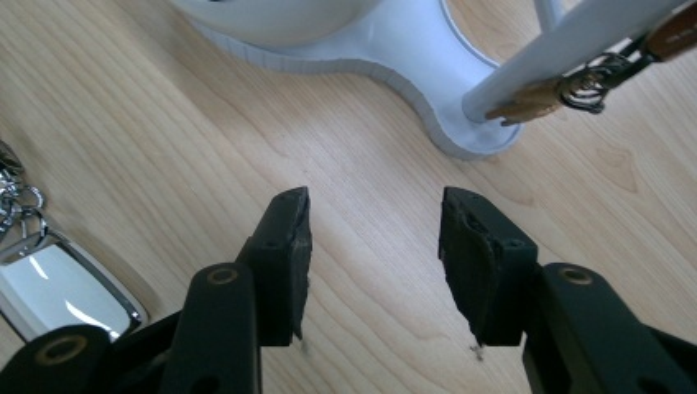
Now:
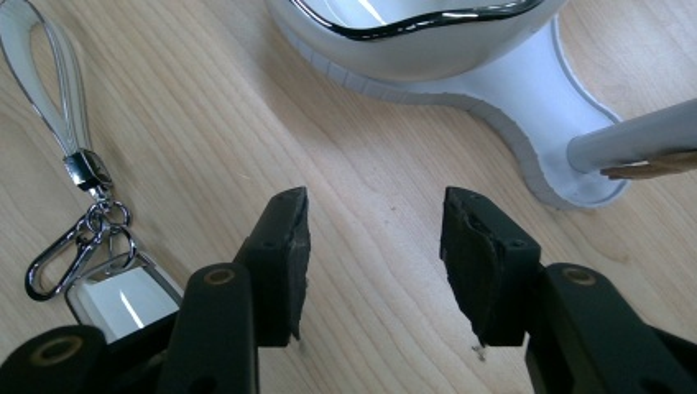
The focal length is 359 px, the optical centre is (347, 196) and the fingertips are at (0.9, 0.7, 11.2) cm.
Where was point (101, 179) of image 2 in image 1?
[9, 164]
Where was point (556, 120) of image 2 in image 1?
[449, 76]
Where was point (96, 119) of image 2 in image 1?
[2, 109]
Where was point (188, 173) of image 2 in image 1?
[100, 153]
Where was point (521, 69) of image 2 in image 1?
[412, 32]
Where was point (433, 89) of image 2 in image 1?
[328, 55]
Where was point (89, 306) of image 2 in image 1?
[5, 288]
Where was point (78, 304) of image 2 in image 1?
out of view
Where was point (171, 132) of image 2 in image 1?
[81, 116]
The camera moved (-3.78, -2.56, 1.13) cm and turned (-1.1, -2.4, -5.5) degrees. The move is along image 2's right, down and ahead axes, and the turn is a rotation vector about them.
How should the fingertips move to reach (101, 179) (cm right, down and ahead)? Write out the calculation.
In image 1: (9, 164)
Lens distortion: small
Corrected for the turn = (9, 164) rotated by (1.1, 2.4, 5.5) degrees = (40, 128)
Parallax in x = 40 − 101 = -61 px
Pixels from centre = 40 − 347 = -307 px
Depth = (focal length × move right − pixels from centre × move ahead) / parallax = (359 × (-3.78) − (-307) × 1.13) / (-61) = (-1357.02 − (-346.91)) / (-61) = -1010.11 / (-61) = 16.6 cm
Right of the camera = (x − centre x) × depth / focal length = (101 − 347) × 16.6 / 359 = -11.4 cm
Down from the camera = (y − centre y) × depth / focal length = (179 − 196) × 16.6 / 359 = -0.8 cm
From the fingertips = (right, down, depth) − fingertips = (-11.4, -0.8, 16.6) − (0.9, 0.7, 11.2) = (-12.3, -1.5, 5.4) cm
Would the fingertips close on that exact spot? no
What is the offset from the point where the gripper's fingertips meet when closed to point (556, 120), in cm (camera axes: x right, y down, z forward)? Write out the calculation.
In image 1: (449, 76)
Lens distortion: small
Corrected for the turn = (449, 76) rotated by (1.1, 2.4, 5.5) degrees = (478, 78)
Parallax in x = 478 − 556 = -78 px
Pixels from centre = 478 − 347 = 131 px
Depth = (focal length × move right − pixels from centre × move ahead) / parallax = (359 × (-3.78) − 131 × 1.13) / (-78) = (-1357.02 − 148.03) / (-78) = -1505.05 / (-78) = 19.3 cm
Right of the camera = (x − centre x) × depth / focal length = (556 − 347) × 19.3 / 359 = 11.2 cm
Down from the camera = (y − centre y) × depth / focal length = (120 − 196) × 19.3 / 359 = -4.1 cm
From the fingertips = (right, down, depth) − fingertips = (11.2, -4.1, 19.3) − (0.9, 0.7, 11.2) = (10.3, -4.8, 8.1) cm
Would the fingertips close on that exact spot? no
